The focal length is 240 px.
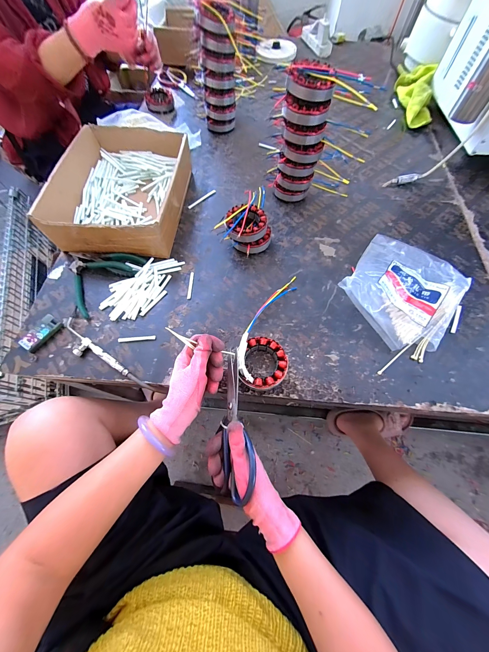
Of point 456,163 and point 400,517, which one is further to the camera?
point 456,163

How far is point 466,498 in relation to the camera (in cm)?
78.0

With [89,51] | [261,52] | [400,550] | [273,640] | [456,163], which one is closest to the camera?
[273,640]

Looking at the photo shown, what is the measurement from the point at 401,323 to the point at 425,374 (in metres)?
0.096

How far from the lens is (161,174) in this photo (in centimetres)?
59.2

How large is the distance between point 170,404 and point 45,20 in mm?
1033

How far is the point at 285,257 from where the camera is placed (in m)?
0.521

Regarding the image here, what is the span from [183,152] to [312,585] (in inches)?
30.32

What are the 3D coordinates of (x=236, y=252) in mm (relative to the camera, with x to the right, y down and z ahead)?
(-18, -161, 525)

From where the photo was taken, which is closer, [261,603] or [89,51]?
[261,603]

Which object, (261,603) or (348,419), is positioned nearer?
(261,603)

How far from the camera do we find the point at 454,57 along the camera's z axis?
25.92 inches

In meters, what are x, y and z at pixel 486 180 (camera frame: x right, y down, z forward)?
(0.646, -0.389, 0.639)

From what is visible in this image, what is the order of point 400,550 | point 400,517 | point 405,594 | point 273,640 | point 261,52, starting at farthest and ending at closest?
point 261,52, point 400,517, point 400,550, point 405,594, point 273,640

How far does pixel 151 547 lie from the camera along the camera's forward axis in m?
0.345

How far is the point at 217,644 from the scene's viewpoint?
23.9cm

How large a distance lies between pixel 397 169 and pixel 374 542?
852 millimetres

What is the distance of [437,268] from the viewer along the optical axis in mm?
498

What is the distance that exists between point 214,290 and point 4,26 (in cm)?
78.5

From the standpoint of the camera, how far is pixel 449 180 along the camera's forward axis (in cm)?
62.7

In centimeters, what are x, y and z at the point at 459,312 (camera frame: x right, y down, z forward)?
(41.1, -2.5, 45.8)

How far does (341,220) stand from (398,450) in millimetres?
798

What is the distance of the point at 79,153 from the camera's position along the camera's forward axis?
1.738 feet
